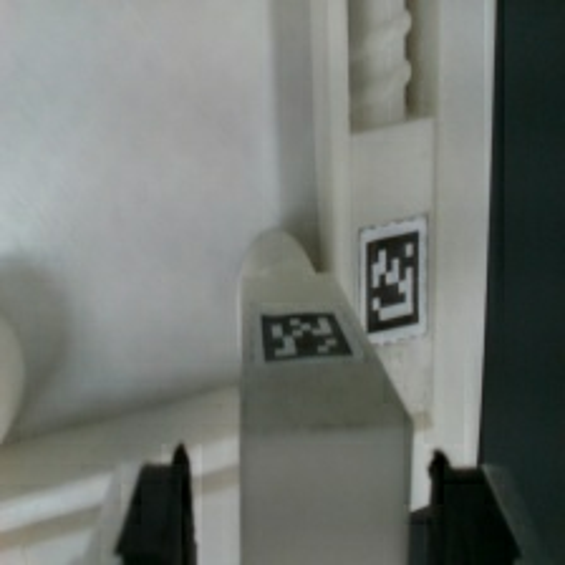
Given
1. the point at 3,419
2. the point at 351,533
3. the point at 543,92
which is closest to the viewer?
the point at 351,533

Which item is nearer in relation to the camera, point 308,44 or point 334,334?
point 334,334

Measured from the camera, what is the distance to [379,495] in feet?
0.248

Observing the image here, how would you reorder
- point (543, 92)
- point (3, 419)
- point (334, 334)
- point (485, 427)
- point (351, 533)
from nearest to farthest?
point (351, 533), point (334, 334), point (3, 419), point (543, 92), point (485, 427)

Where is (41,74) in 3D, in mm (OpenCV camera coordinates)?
(-85, -40, 138)

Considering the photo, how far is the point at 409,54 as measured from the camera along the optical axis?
15.0 cm

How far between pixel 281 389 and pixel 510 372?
0.510 feet

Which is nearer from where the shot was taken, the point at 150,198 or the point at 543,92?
the point at 150,198

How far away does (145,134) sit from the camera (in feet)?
0.482

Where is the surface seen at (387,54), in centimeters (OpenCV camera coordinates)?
(3.5, -4.3, 13.7)

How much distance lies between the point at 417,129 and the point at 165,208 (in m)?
0.094

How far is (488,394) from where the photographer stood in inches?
7.60

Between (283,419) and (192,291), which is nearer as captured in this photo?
(283,419)

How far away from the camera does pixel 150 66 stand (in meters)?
0.143

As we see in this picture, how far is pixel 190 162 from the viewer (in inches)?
5.95

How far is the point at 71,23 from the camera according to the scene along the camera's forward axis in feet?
0.450

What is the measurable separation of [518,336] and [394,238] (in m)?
0.090

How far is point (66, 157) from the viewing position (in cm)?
14.4

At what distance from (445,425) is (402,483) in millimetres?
92

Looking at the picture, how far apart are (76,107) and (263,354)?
9.5 centimetres

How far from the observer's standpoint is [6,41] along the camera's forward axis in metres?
0.135

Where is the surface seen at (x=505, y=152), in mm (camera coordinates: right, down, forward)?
(95, -31, 173)
